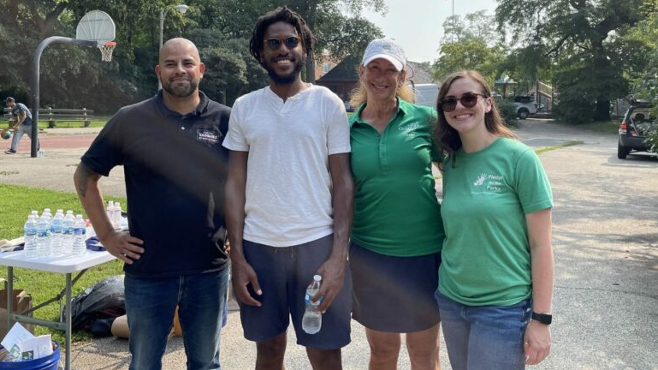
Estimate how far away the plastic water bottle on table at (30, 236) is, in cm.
367.6
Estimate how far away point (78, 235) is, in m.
3.65
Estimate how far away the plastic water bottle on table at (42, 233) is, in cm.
363.1
